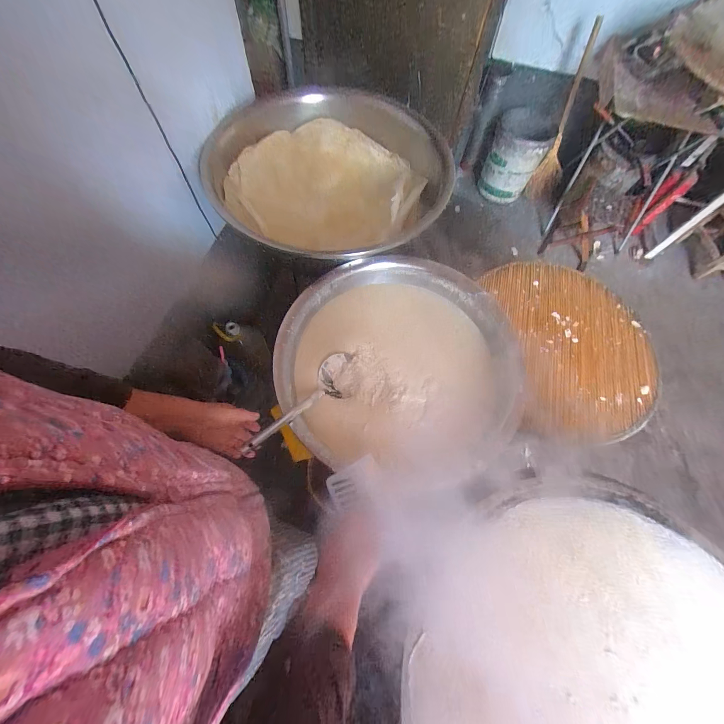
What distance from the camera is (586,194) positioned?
1.694 metres

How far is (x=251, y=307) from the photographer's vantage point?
1099 mm

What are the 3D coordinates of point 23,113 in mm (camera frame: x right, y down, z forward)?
(-646, -475, 579)

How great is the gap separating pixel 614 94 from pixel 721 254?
1.034 metres

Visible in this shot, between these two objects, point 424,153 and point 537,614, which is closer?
point 537,614

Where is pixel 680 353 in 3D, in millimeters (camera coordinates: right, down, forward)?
(1816, -47, 1735)

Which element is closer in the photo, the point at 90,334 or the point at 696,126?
the point at 90,334

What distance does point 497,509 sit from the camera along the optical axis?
0.541 metres

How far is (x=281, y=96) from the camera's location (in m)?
0.994

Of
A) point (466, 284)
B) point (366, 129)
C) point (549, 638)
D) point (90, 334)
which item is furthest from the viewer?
point (366, 129)

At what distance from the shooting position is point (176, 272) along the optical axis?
903 millimetres

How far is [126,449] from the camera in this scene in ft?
0.748

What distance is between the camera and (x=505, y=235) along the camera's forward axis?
5.753 feet

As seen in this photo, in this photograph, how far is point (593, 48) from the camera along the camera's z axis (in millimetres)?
1299

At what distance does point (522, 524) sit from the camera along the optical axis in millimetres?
530

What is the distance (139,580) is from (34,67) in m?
0.851

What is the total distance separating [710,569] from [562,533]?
0.821 feet

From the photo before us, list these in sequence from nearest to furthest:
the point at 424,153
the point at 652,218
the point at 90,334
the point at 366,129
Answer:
the point at 90,334
the point at 366,129
the point at 424,153
the point at 652,218

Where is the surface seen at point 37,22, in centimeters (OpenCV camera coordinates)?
(-50.9, -53.2, 47.6)

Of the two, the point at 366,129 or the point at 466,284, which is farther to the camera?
the point at 366,129

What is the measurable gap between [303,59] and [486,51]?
1.211m

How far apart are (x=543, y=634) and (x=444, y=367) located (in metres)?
0.496

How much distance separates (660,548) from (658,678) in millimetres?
182
